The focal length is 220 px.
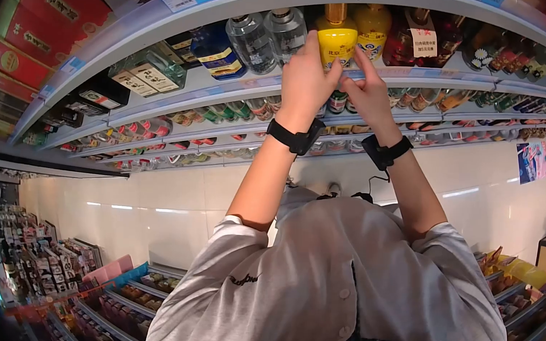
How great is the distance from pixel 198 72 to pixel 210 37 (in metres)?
0.18

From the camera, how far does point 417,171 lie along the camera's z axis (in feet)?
1.02

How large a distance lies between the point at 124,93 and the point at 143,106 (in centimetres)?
12.4

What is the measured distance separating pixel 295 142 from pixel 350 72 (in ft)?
0.69

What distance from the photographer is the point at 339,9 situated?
0.27m

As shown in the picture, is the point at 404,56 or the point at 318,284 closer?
the point at 318,284

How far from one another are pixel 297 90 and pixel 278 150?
9.6 cm

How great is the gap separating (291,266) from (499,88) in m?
0.70

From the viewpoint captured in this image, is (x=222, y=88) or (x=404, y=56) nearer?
(x=404, y=56)

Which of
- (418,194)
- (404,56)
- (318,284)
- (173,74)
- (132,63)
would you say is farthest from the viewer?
(173,74)

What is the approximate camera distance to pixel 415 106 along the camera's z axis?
67.0 centimetres

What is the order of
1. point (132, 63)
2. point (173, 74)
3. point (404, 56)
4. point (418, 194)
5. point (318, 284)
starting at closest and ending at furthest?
point (318, 284) → point (418, 194) → point (404, 56) → point (132, 63) → point (173, 74)

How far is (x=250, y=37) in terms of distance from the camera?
0.35 m

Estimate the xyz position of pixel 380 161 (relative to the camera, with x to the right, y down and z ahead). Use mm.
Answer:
(191, -15, 362)

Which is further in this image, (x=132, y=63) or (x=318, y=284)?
(x=132, y=63)

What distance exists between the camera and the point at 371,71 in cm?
32.5

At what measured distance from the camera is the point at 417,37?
0.881 feet

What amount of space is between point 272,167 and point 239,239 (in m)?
0.12

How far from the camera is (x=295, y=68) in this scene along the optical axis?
31.0cm

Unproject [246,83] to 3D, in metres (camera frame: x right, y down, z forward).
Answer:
(-0.061, -0.187, 0.456)

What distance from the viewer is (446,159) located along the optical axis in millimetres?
1262

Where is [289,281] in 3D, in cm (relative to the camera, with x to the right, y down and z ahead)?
(1.4, 11.7, 21.2)

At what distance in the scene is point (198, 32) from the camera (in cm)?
33.6
